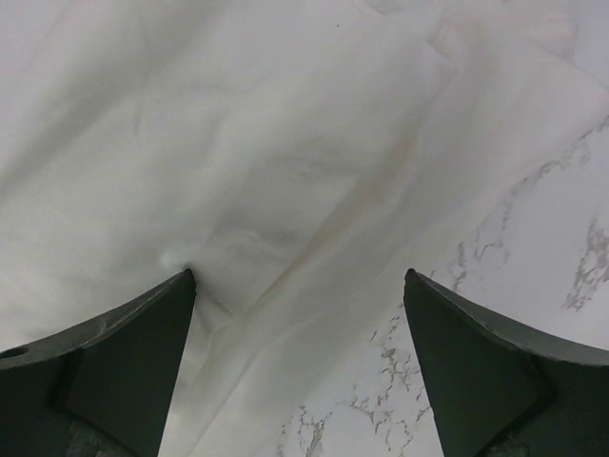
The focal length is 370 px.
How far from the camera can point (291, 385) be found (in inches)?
6.80

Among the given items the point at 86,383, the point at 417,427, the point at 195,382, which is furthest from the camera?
the point at 417,427

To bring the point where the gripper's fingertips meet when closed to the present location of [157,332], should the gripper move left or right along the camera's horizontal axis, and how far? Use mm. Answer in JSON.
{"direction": "left", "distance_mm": 42}

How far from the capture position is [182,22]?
138 mm

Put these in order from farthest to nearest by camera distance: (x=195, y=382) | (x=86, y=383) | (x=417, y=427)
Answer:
1. (x=417, y=427)
2. (x=195, y=382)
3. (x=86, y=383)

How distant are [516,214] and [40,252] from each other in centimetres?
20.9

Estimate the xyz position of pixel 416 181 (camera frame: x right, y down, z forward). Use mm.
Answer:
(51, -22, 167)

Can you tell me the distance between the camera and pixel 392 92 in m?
0.155

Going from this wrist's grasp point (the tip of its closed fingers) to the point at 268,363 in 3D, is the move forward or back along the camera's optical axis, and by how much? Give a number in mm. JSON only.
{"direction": "forward", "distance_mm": 21}

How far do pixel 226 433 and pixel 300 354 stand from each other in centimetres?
5.0

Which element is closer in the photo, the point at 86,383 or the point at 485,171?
the point at 86,383

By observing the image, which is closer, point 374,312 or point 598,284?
point 374,312

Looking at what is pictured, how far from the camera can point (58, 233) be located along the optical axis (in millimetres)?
143

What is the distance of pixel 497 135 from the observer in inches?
6.73

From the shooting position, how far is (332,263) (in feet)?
0.541

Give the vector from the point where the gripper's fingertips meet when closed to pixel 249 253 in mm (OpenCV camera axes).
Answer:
(-20, -11, 6)

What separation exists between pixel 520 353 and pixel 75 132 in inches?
6.18

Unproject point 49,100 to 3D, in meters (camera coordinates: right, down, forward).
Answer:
(-0.091, -0.046, 0.132)

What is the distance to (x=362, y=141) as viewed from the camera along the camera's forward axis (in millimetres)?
154

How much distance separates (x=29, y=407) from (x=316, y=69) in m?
0.137

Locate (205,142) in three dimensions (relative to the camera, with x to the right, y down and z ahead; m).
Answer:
(-0.038, -0.034, 0.146)

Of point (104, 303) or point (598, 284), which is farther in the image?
point (598, 284)

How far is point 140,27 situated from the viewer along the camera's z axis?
0.439 feet

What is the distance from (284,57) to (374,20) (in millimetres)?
40

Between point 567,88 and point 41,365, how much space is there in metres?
0.220

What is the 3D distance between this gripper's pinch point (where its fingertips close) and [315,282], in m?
0.018

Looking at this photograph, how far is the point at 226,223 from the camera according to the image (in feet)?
0.493
